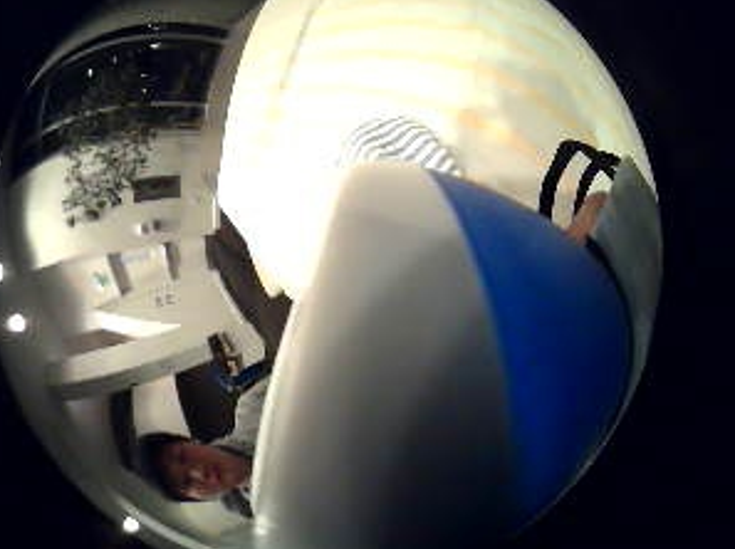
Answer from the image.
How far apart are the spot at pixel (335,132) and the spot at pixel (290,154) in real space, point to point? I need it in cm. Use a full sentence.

The estimated distance from the spot at pixel (290,154) to the spot at pixel (335,132) is 11.2 centimetres.

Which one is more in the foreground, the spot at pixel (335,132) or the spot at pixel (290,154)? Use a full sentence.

In this photo, of the spot at pixel (335,132) and the spot at pixel (290,154), the one closer to the camera is the spot at pixel (335,132).

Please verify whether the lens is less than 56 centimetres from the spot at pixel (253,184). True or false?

True

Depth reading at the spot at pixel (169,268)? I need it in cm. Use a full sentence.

In this image, the depth of the spot at pixel (169,268) is roughly 213.3 centimetres.

